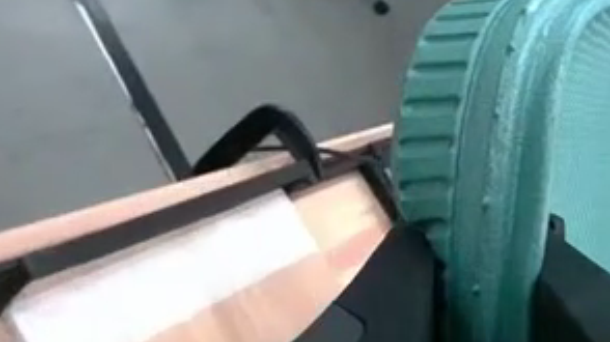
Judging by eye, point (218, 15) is 2.3 metres from the camera.
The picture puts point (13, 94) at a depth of 1.6 metres.
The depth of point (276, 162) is 0.7 metres.
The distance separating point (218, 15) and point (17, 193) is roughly 1.0 metres.
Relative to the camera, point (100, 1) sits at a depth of 2.0 metres.
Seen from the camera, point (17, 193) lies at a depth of 1.5 metres.
